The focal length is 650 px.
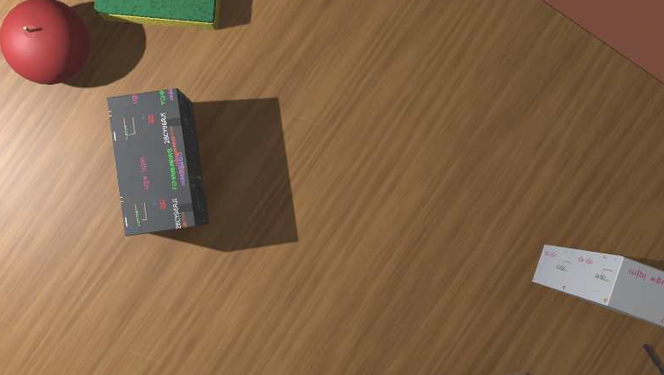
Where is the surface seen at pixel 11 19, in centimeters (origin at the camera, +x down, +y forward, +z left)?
(-14.9, 57.5, 28.5)

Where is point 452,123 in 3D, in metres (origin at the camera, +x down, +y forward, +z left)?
(-0.064, 0.655, -0.122)

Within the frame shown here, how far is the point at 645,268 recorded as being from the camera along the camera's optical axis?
0.490 metres

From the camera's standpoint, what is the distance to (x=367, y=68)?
653 mm

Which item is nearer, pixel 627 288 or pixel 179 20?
pixel 627 288

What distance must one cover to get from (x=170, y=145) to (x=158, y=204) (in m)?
0.052

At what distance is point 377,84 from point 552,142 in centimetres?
18.7

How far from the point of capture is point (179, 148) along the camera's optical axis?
22.39 inches

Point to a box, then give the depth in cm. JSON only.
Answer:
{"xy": [620, 286], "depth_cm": 48.9}

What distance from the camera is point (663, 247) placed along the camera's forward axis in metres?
0.658

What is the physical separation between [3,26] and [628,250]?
2.076 feet

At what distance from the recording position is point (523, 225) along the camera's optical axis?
65.4cm

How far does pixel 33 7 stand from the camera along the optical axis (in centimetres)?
57.7

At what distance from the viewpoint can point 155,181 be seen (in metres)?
0.567

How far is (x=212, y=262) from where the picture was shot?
641 mm

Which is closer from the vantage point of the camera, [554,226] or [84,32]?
[84,32]

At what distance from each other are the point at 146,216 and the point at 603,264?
0.382 metres

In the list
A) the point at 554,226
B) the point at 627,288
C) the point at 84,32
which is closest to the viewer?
the point at 627,288
